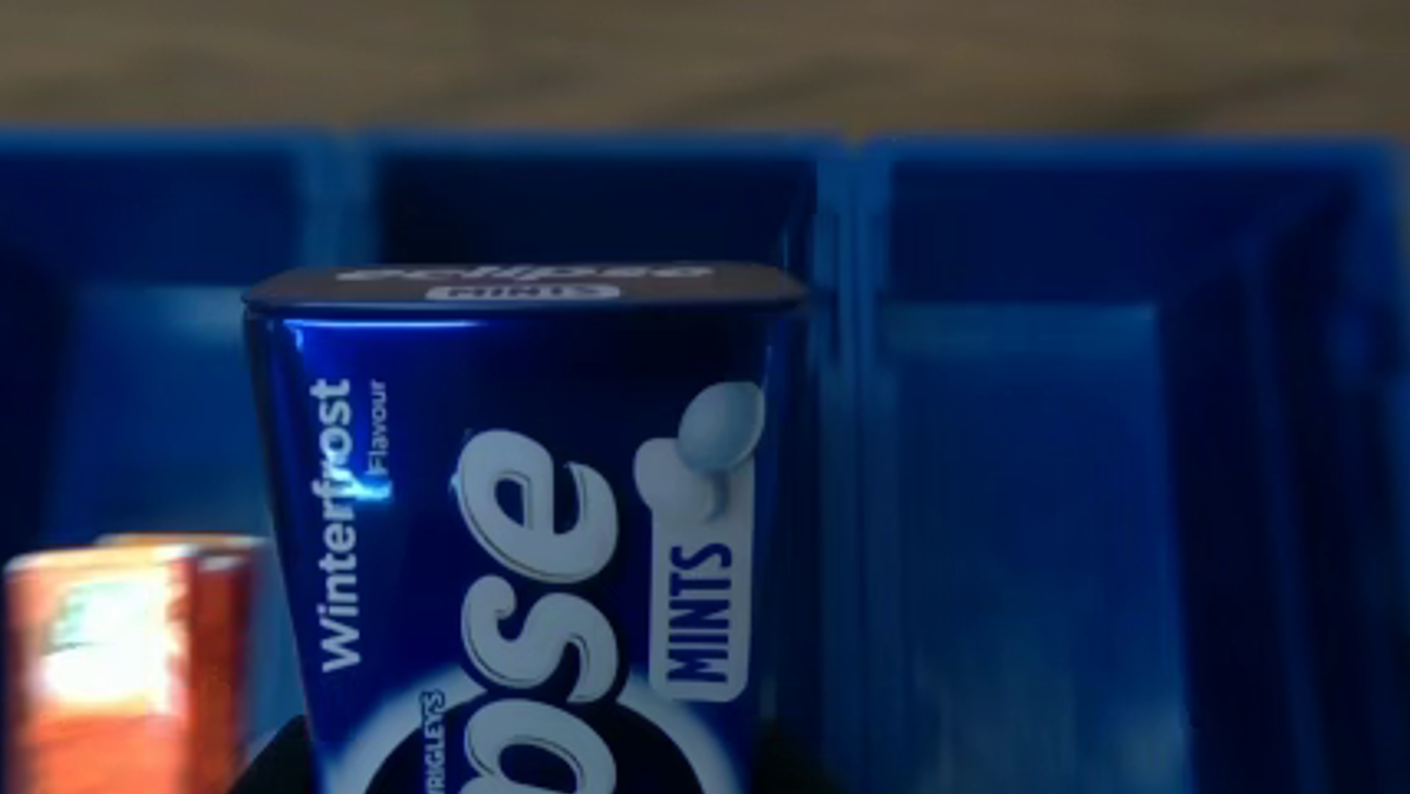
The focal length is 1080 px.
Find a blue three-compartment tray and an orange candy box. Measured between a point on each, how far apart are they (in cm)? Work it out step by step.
Blue three-compartment tray: pixel (1095, 222), depth ≈ 23.0 cm
Orange candy box: pixel (120, 700), depth ≈ 22.6 cm
Difference in the image plane ≈ 23.1 cm
Depth difference = 23.0 - 22.6 = 0.4 cm
Distance = √(difference in the image plane² + depth difference²) = √(23.1² + 0.4²) = 23.1 cm
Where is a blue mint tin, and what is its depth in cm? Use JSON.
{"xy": [515, 584], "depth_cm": 7.4}
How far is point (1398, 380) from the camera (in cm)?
19.0
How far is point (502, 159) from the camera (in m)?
0.215
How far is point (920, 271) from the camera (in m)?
0.259
